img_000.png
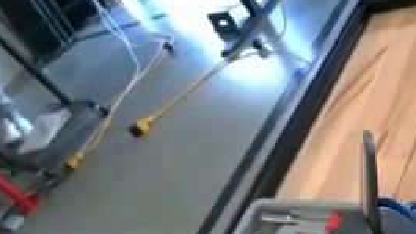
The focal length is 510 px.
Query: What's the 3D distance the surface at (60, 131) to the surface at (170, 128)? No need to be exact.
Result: around 1.0 m
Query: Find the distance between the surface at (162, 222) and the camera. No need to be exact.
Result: around 2.2 m
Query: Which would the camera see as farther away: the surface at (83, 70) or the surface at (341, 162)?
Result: the surface at (83, 70)
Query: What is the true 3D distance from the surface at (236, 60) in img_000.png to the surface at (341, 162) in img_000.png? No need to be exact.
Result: around 2.6 m
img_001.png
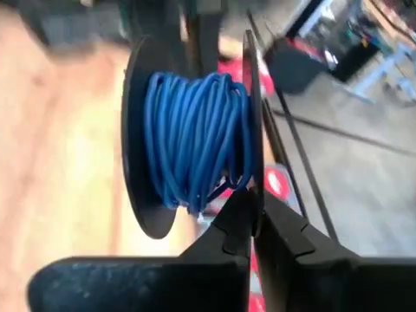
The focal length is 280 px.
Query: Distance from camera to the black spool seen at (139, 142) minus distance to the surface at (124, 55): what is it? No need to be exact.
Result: around -0.5 m
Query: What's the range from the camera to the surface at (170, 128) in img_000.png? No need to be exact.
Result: around 2.9 m
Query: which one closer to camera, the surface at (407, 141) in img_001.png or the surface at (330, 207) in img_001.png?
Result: the surface at (330, 207) in img_001.png
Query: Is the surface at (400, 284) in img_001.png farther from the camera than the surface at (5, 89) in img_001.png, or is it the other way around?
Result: the surface at (5, 89) in img_001.png
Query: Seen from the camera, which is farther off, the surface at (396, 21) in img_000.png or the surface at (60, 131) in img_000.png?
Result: the surface at (60, 131) in img_000.png
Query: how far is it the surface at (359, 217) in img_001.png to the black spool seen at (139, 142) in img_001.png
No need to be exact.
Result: around 2.2 m
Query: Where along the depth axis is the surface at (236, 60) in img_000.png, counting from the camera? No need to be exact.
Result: around 3.1 m
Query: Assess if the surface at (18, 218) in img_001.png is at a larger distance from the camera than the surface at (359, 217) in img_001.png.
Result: no
